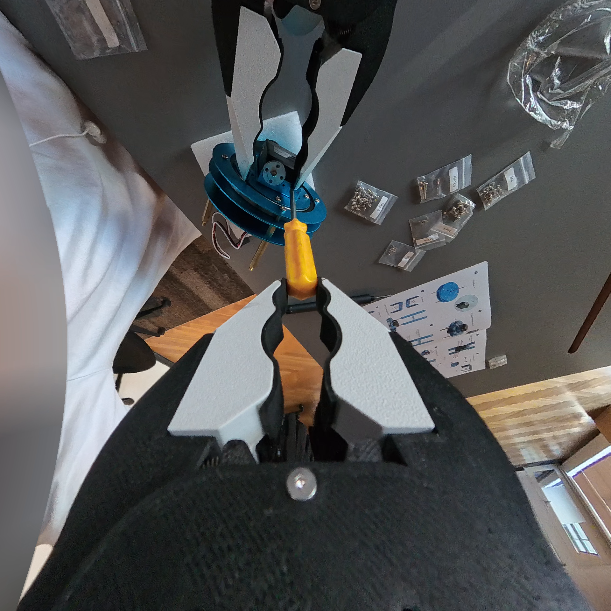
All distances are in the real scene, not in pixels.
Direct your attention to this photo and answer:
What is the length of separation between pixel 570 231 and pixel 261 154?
0.469m

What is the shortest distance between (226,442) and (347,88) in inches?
8.17

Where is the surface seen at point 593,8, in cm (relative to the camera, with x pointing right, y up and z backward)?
(24.0, 24.8, -21.4)

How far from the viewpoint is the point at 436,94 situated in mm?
259

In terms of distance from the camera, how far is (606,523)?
4.963 metres

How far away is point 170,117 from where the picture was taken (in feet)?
0.845

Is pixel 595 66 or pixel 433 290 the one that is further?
pixel 433 290

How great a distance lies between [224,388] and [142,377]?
273.9 cm

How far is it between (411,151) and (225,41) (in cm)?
23.1

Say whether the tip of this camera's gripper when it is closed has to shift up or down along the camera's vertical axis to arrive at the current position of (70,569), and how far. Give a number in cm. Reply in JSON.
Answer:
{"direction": "down", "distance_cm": 5.8}

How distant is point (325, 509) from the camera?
0.154ft

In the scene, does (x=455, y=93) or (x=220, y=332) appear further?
(x=455, y=93)

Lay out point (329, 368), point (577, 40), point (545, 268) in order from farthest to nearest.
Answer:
point (545, 268) > point (577, 40) > point (329, 368)

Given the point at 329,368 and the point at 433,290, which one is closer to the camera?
the point at 329,368

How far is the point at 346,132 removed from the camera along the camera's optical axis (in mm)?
278

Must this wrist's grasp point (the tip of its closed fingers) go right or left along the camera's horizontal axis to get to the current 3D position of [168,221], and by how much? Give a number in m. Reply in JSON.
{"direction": "left", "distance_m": 0.198}

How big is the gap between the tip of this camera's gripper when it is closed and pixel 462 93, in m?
0.278

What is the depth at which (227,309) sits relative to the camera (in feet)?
7.009

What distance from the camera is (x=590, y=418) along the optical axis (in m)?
4.929

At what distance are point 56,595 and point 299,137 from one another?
1.082 feet

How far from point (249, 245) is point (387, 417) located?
0.343 m

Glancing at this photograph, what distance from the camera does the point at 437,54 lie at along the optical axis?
0.777 feet

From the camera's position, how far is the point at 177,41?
22.0cm

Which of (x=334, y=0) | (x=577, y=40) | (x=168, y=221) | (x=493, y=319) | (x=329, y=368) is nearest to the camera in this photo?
(x=329, y=368)

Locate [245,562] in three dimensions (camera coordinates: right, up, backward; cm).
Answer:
(-1.0, -4.1, -4.1)

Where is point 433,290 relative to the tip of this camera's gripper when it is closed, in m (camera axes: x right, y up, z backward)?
(0.233, 0.015, -0.309)

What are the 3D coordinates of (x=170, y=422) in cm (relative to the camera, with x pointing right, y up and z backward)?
(-3.5, -3.0, -6.5)
